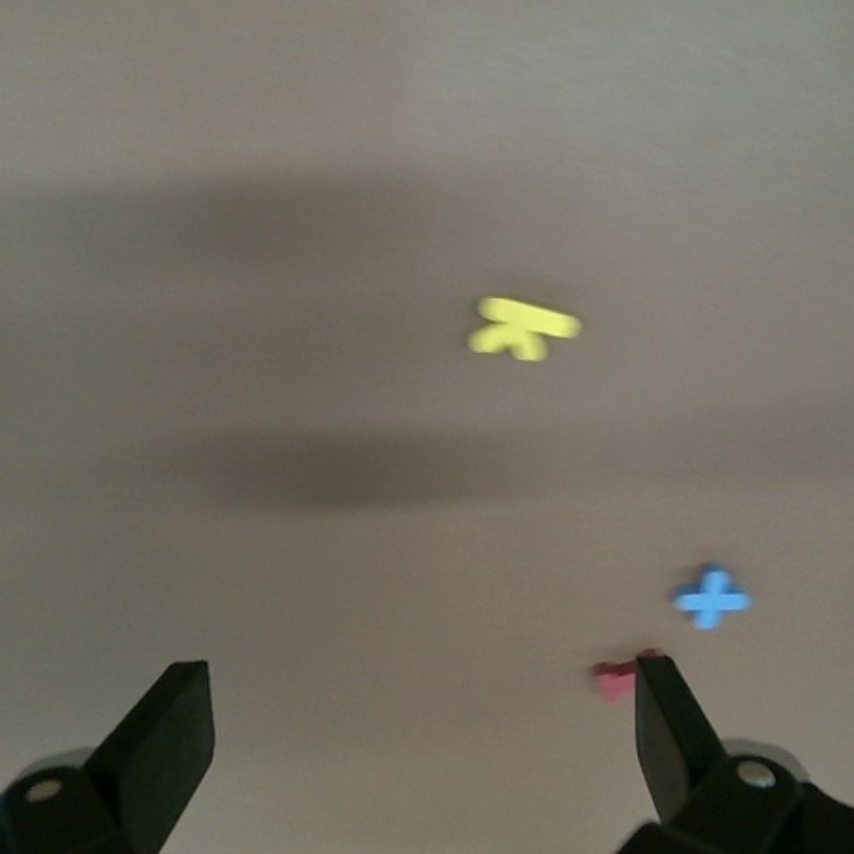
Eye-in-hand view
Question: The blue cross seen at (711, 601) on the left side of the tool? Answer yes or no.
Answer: no

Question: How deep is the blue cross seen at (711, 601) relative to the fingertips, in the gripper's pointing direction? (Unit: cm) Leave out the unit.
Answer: 14.5

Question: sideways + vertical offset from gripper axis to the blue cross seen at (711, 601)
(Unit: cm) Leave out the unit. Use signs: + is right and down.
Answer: 11.8, 4.1

